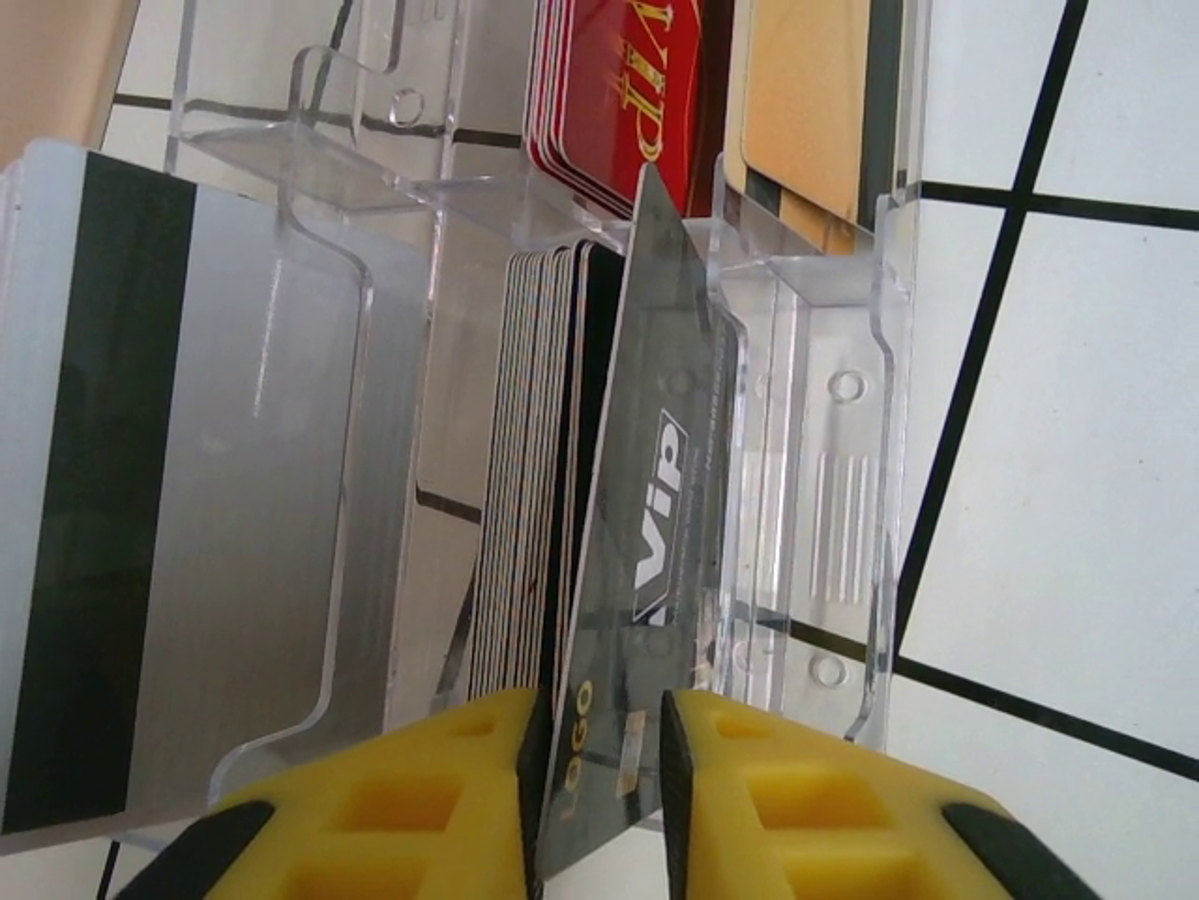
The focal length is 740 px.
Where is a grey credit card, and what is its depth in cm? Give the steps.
Position in the image: (656, 505)
Endpoints: (607, 840), (699, 257)
Size in pixels = √((699 - 607)² + (840 - 257)²) = 590 px
True size ≈ 8.6 cm
Depth = focal length × true size / size in pixels = 740 × 8.6 / 590 = 10.8 cm
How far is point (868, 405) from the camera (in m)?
0.16
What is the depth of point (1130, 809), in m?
0.14
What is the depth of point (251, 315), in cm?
10.2
